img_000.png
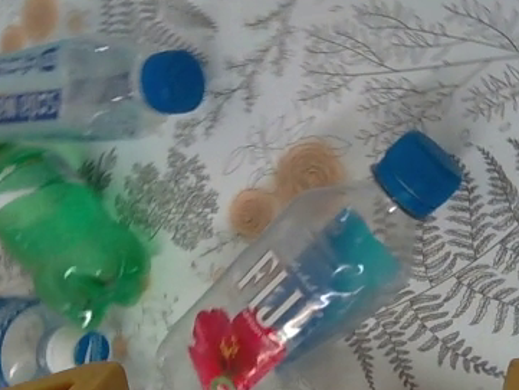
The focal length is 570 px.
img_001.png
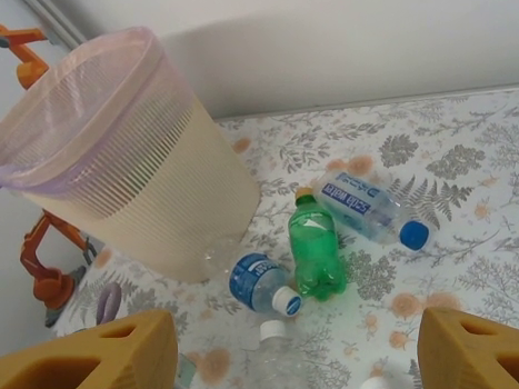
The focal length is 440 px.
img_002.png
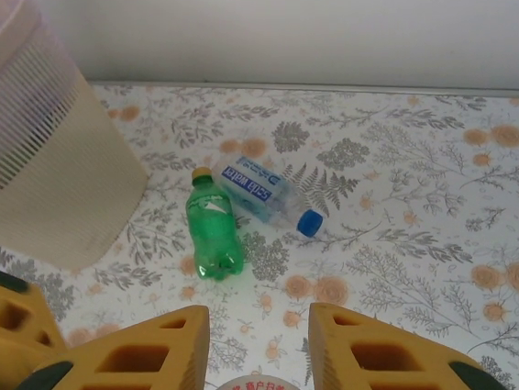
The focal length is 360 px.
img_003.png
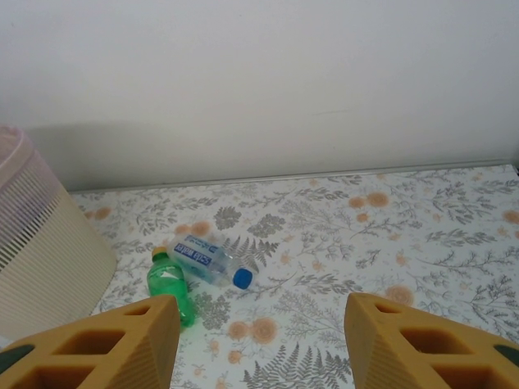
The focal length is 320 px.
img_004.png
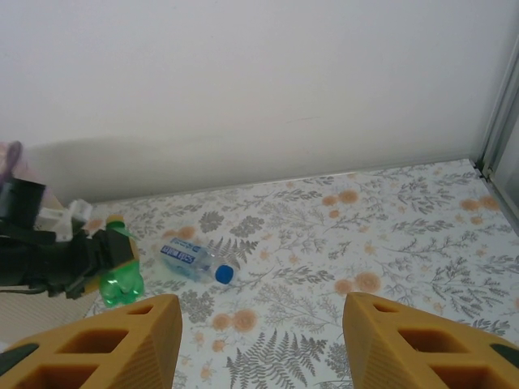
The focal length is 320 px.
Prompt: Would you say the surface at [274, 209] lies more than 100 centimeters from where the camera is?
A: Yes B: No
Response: B

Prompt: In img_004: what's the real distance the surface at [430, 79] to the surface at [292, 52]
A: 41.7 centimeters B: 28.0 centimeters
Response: B

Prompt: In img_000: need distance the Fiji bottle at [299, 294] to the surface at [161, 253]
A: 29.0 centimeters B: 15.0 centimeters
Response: B

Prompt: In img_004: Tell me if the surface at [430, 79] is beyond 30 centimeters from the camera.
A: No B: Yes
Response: B

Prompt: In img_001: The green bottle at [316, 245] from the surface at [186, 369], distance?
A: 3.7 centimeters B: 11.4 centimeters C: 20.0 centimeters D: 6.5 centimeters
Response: C

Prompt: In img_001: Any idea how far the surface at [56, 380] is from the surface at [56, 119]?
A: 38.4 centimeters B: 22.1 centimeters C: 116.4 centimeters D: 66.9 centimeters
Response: D

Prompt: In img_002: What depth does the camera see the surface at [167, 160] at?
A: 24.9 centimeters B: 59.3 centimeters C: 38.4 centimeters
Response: B

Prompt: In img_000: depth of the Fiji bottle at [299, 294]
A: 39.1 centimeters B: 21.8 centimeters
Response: B

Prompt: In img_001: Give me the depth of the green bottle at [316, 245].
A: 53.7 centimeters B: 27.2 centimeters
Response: A

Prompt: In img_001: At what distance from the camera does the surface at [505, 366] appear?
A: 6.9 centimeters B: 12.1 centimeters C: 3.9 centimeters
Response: A

